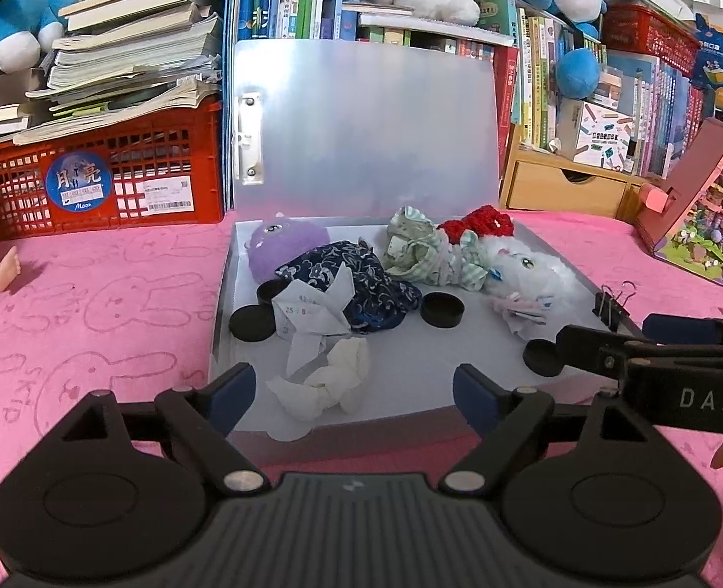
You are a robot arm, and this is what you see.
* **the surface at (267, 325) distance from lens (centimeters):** 25
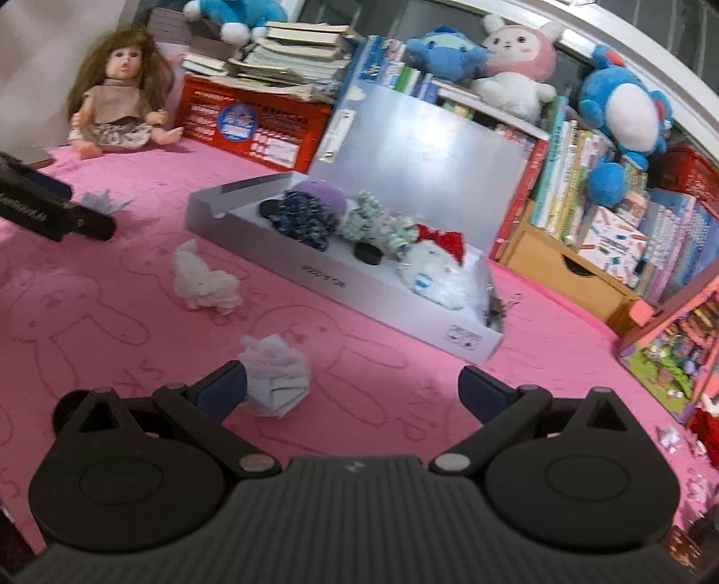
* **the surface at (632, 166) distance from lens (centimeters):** 43
